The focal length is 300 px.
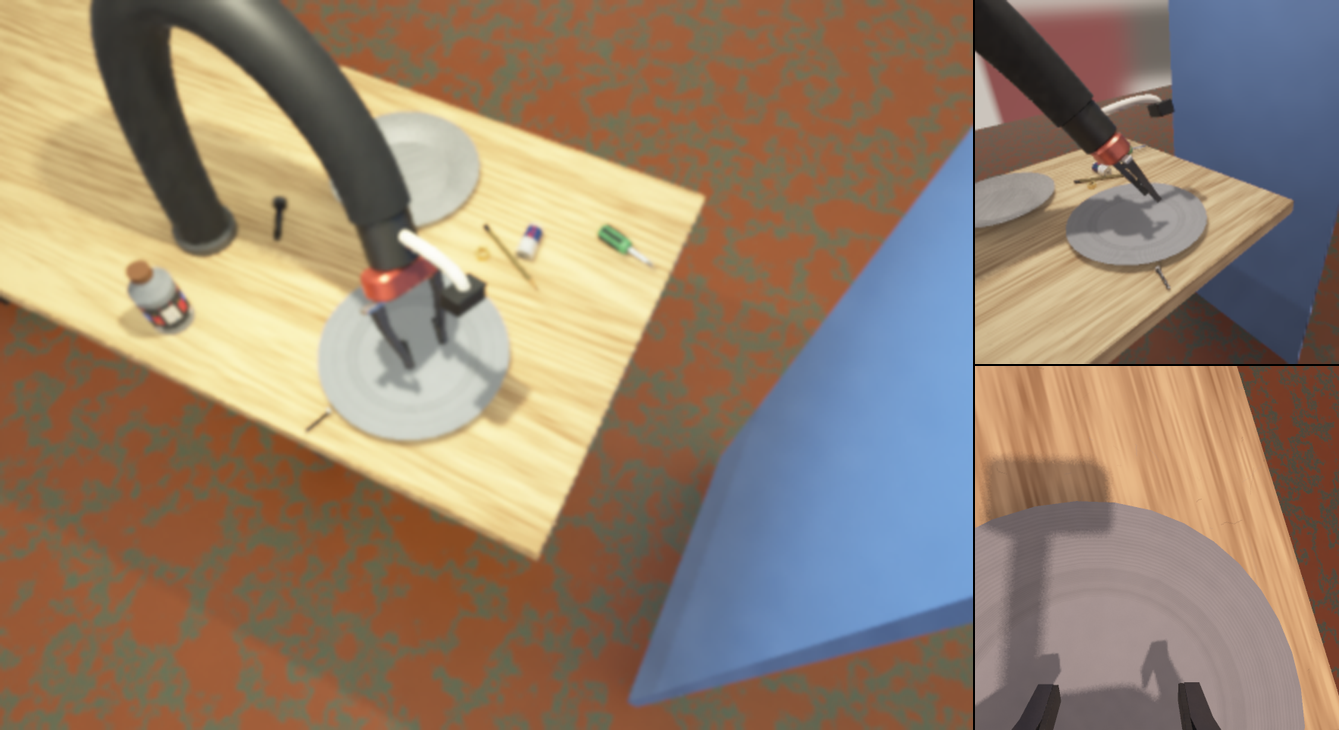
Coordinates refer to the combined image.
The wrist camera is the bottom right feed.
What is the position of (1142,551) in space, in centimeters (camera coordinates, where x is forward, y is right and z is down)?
(17.5, -0.9, 0.2)

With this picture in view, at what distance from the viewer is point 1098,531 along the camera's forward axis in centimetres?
16.7

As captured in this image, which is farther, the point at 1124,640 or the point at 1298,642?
the point at 1298,642

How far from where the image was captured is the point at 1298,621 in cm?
21.9

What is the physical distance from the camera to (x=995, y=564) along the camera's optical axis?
0.147m

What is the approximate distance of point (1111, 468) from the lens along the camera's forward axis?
188 millimetres

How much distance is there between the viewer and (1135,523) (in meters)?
0.174

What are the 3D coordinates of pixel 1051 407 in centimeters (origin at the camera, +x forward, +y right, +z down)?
(18.0, -6.6, -8.7)

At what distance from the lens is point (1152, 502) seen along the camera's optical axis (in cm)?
19.4

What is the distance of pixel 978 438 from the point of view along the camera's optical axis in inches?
6.44

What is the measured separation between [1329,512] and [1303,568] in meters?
0.301

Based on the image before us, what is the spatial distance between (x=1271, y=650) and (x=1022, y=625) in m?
0.151

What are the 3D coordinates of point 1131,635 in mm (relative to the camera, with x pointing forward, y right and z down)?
(174, -15, 51)

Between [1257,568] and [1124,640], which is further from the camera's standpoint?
[1257,568]

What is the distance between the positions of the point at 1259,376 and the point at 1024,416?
58.29 inches

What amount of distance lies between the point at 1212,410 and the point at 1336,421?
1.589 m

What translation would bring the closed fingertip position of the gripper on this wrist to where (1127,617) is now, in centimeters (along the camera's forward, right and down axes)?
(4.6, -0.1, -2.2)

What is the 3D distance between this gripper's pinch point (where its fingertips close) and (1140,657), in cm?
4.6

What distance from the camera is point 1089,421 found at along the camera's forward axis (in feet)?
0.614

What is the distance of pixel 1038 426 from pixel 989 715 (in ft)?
0.533

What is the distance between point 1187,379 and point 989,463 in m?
0.147

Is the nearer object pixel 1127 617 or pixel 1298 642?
pixel 1127 617

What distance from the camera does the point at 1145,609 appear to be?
0.178 m
